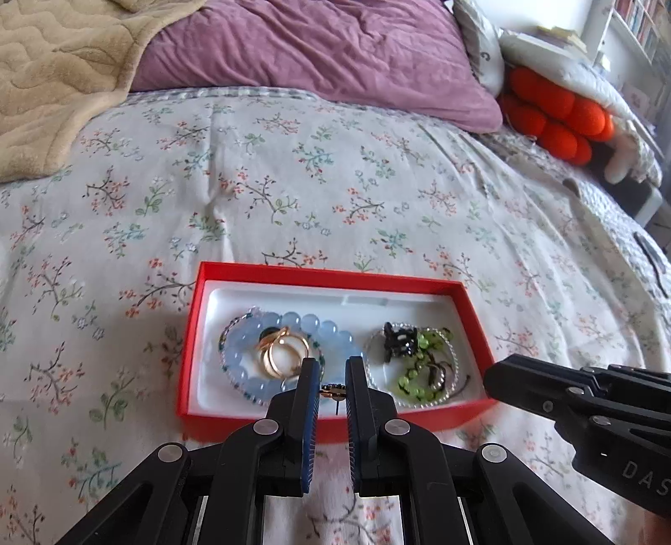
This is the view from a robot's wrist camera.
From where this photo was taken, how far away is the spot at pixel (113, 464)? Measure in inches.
Looks like 4.7 in.
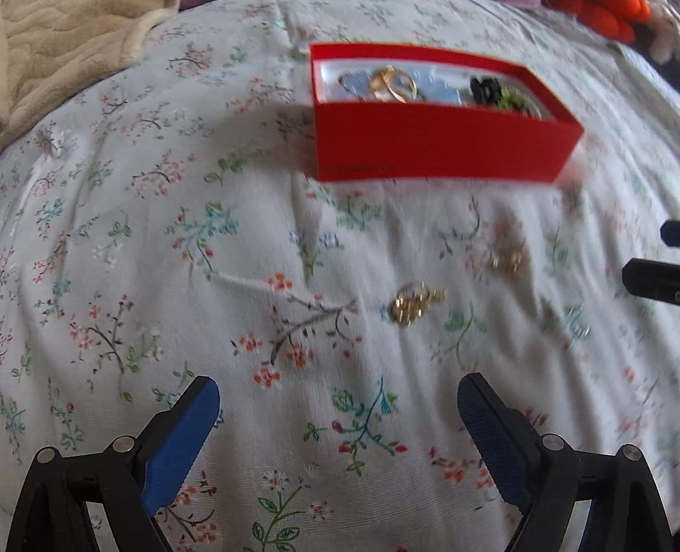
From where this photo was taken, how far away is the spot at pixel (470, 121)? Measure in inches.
Looks like 5.7 in.
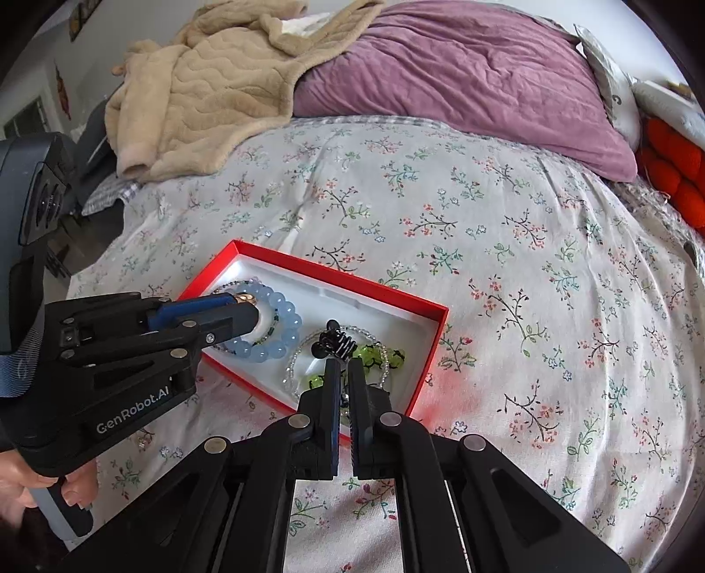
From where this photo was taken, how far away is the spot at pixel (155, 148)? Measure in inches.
Looks like 19.5 in.
